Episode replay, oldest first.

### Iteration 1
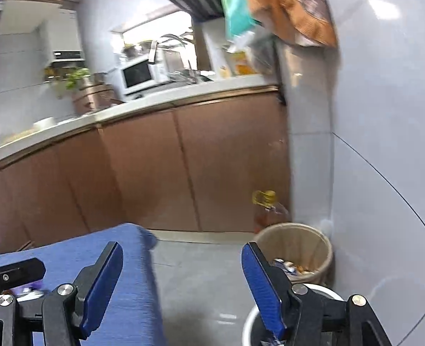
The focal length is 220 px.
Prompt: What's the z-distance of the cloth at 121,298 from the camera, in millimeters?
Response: Around 316 mm.

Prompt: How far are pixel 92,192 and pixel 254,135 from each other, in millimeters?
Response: I'd say 810 mm.

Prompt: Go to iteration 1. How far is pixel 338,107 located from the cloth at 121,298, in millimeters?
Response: Best guess: 688 mm.


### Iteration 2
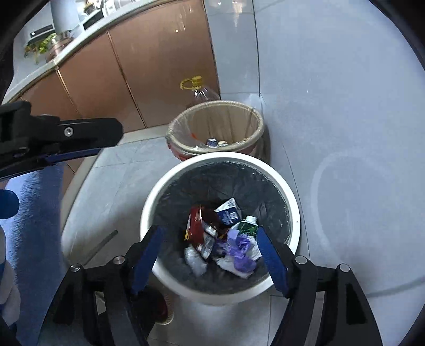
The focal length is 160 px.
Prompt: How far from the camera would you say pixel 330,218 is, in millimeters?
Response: I'd estimate 149 mm.

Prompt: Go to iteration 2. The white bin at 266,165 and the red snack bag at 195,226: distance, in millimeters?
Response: The distance is about 182 mm.

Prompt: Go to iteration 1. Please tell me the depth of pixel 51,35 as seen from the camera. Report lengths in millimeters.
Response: Depth: 1019 mm.

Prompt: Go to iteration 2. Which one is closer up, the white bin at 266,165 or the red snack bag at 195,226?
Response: The white bin sits closer.

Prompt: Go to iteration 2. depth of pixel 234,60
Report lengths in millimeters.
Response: I'd say 413 mm.

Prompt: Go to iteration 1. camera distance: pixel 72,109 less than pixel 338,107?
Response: No.

